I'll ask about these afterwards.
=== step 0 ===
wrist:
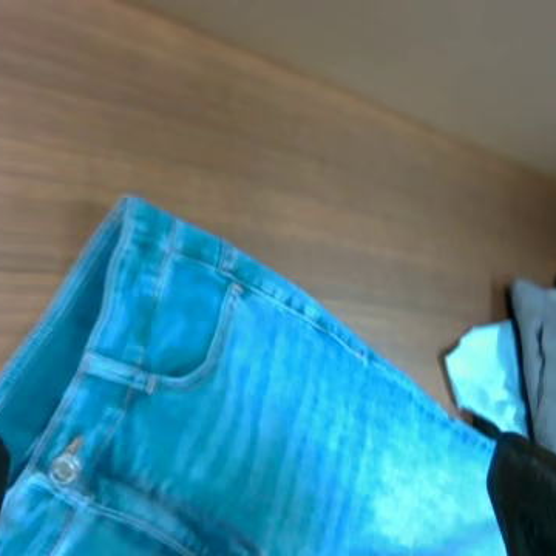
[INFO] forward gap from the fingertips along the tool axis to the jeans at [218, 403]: 21.8 centimeters
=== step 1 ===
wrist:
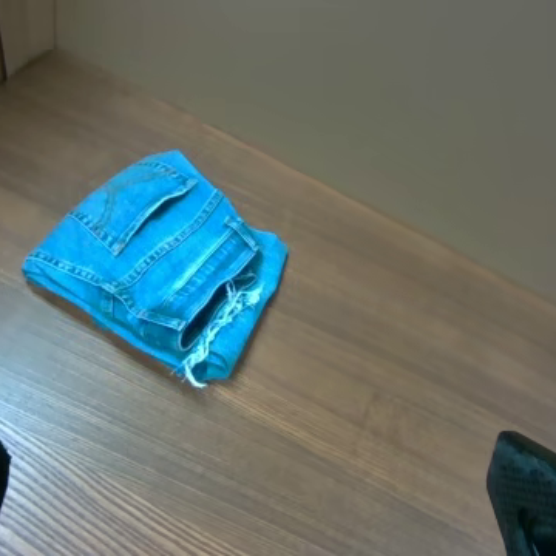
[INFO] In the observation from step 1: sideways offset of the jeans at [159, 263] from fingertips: left 9.6 centimeters
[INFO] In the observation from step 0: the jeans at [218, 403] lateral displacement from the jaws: left 2.4 centimeters
